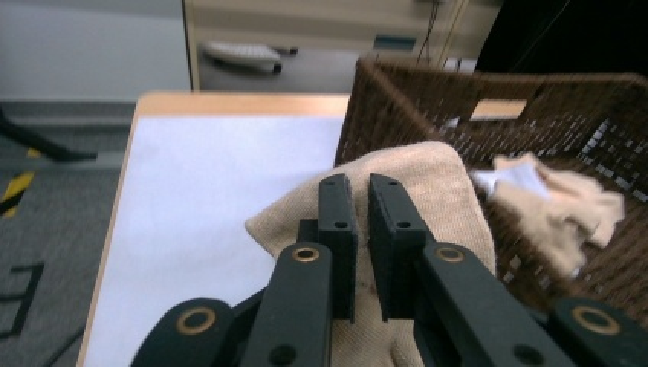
The 3D distance between the spot at pixel <184, 162> and the spot at pixel <317, 347> comes to thirty-two centimetres.
How much farther the spot at pixel <514, 132> is than the spot at pixel <317, 347> from the camera: thirty-five centimetres.
Of the spot at pixel <230, 52> and the spot at pixel <167, 234>, the one with the larger depth is the spot at pixel <230, 52>.
The camera is separated from the spot at pixel <598, 312> by six centimetres.
From the viewpoint, the spot at pixel <535, 54> is farther than the spot at pixel <184, 162> by approximately one hundred seven centimetres.
Taking depth into account, the spot at pixel <535, 54> and the spot at pixel <514, 132> are one hundred thirty-one centimetres apart.
The distance separating the spot at pixel <167, 234> and the spot at pixel <598, 312> is roughly twenty-seven centimetres.
